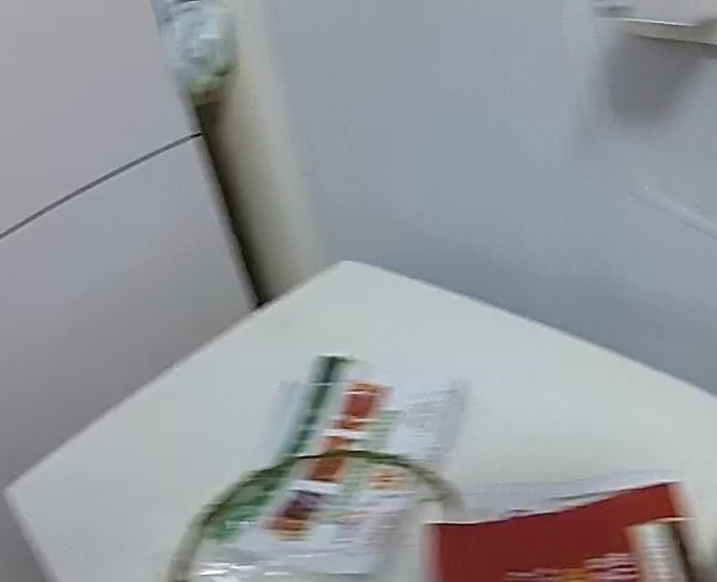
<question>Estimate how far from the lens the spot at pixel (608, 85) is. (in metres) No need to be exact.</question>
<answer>Approx. 0.35 meters</answer>
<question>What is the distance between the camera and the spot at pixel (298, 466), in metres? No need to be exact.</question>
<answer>Approx. 0.36 meters</answer>
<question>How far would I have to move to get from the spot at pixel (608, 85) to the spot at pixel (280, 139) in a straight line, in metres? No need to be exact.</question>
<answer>Approx. 0.32 meters</answer>
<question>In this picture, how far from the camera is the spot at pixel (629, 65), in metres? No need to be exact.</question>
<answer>Approx. 0.33 meters</answer>
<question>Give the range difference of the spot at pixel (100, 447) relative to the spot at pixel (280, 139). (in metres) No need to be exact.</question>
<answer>Approx. -0.17 meters</answer>
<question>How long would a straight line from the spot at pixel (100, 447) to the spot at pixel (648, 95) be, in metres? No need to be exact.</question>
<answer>Approx. 0.42 meters</answer>
